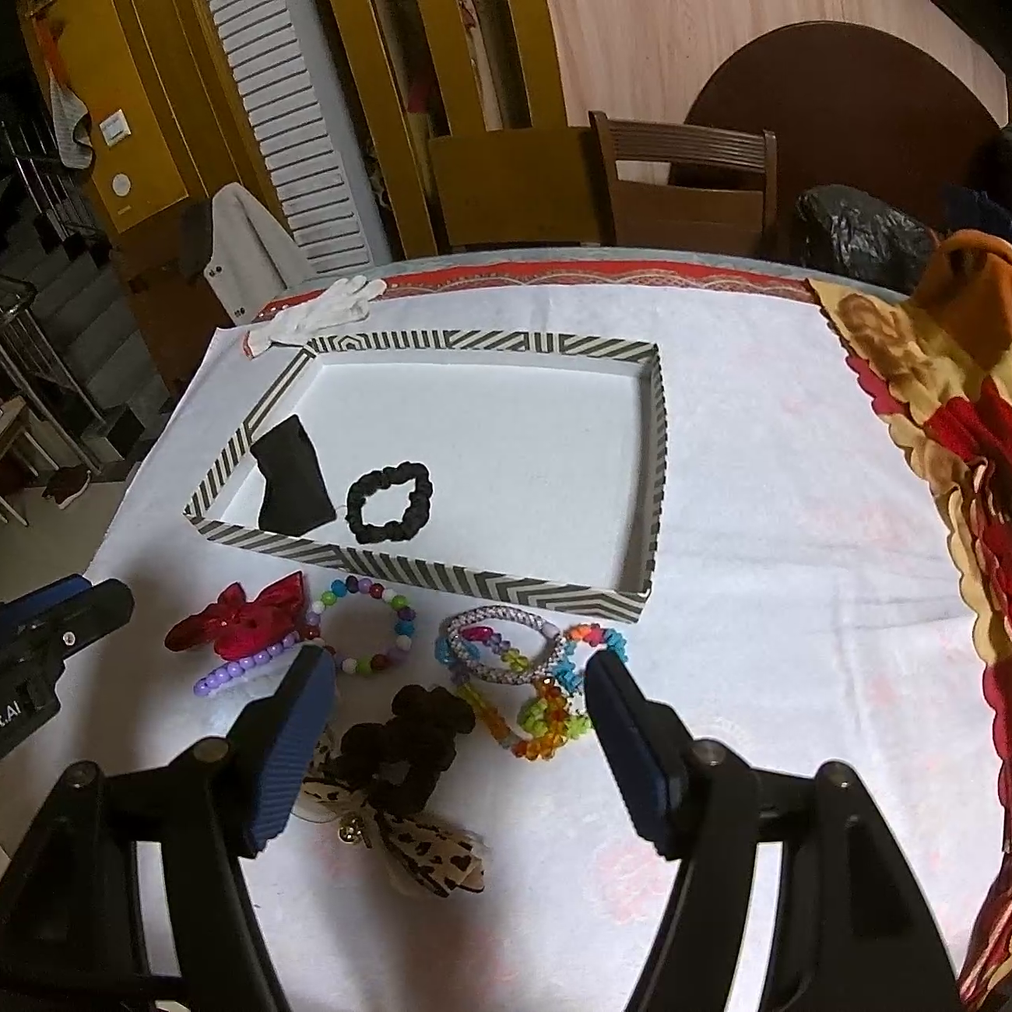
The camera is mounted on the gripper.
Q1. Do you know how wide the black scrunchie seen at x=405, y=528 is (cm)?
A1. Roughly 5.7 cm.

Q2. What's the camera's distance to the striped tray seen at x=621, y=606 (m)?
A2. I'd say 0.234 m.

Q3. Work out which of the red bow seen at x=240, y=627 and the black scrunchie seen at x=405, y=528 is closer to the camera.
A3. The red bow sits closer.

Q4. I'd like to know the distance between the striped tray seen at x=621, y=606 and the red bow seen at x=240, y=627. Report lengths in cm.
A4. Estimated: 20.8 cm.

